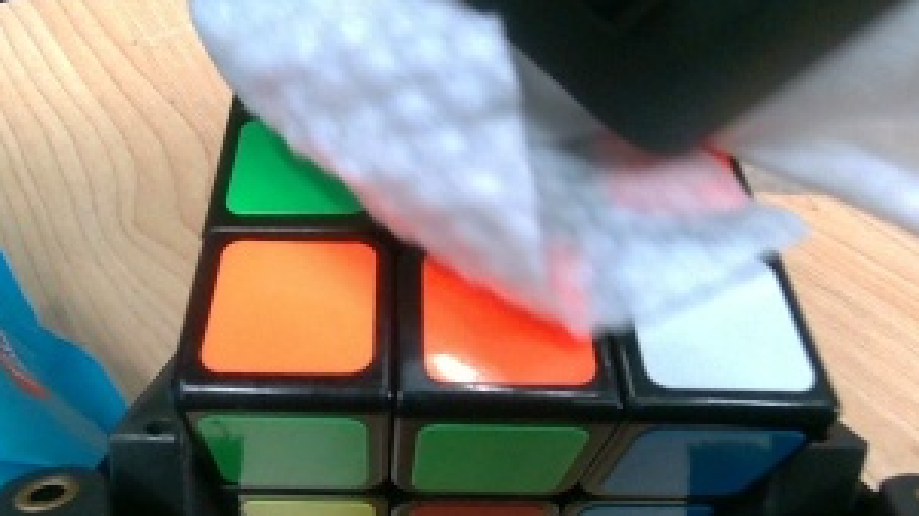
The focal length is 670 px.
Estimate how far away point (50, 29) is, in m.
0.31
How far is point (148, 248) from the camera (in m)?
0.22
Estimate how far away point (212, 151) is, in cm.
24.8
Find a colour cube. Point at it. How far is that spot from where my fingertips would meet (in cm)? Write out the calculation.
Where the fingertips would meet: pixel (436, 377), depth ≈ 11.2 cm
Colour cube: pixel (441, 441), depth ≈ 5.2 cm
Forward = object depth - fingertip depth = 5.2 - 11.2 = -6.0 cm
Right of the fingertips ≈ -0.4 cm
Down from the fingertips ≈ 0.1 cm
Straight-line distance = sqrt(forward^2 + right^2 + down^2) = sqrt((-6.0)^2 + (-0.4)^2 + 0.1^2) = 6.0 cm
